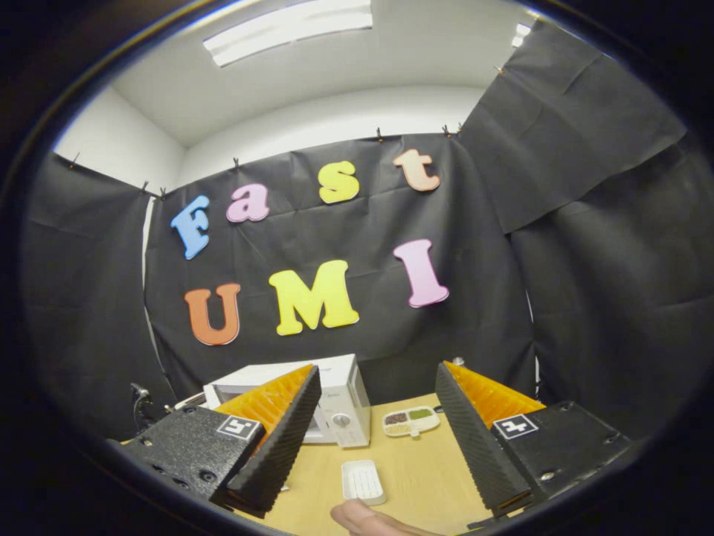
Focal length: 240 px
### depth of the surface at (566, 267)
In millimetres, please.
588 mm

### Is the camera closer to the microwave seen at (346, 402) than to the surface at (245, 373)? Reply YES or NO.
YES

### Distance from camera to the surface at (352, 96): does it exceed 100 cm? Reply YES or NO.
YES

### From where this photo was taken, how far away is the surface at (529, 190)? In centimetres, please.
69.0 cm

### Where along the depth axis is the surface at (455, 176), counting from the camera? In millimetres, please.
1007 mm

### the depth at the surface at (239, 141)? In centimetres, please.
146.5 cm

